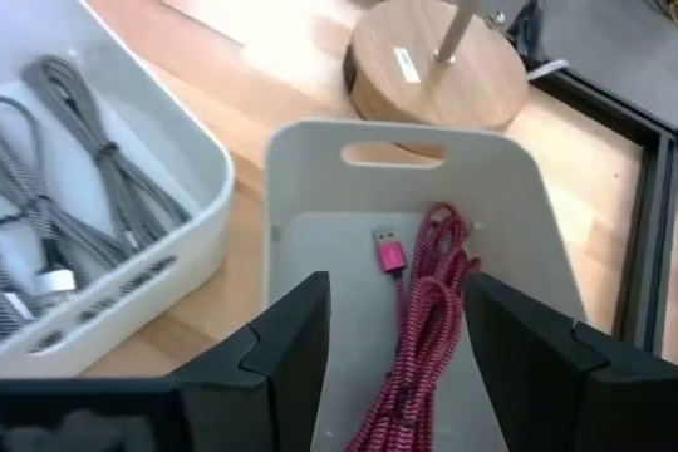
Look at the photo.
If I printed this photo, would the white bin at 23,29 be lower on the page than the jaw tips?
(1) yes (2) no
(2) no

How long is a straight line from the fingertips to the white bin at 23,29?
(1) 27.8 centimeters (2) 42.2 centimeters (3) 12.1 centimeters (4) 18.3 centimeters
(1) 27.8 centimeters

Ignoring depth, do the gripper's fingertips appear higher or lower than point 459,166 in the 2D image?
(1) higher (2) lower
(2) lower

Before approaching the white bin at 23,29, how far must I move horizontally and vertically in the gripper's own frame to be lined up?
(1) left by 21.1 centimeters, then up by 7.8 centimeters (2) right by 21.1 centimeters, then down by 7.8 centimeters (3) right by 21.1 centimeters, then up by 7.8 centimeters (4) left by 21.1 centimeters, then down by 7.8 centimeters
(1) left by 21.1 centimeters, then up by 7.8 centimeters

